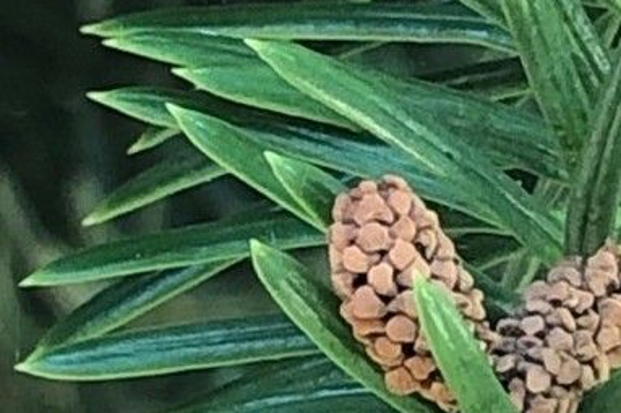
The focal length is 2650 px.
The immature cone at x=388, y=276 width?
~0.009 m
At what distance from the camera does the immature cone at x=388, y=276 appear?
~0.199 m
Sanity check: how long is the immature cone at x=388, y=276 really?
~0.018 m
